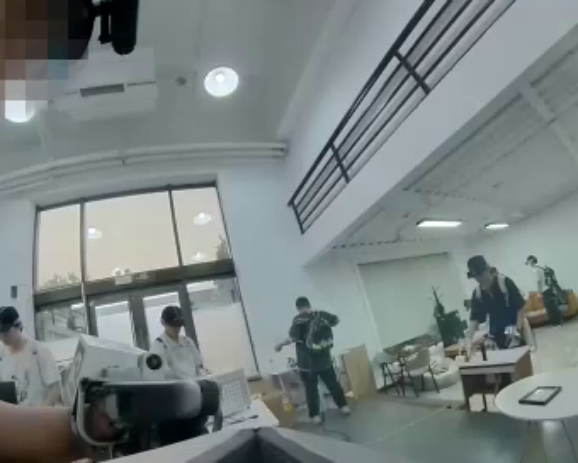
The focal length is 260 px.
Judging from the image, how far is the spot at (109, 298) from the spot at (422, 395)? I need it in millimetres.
Around 5153mm.
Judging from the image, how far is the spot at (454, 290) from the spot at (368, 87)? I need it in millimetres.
Around 5300mm.
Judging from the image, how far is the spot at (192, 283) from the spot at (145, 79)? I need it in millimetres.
Around 3390mm.
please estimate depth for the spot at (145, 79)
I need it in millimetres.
Around 3555mm.
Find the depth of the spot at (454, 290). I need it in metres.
Around 5.952m.
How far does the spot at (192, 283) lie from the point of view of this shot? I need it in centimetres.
Around 410.9cm.
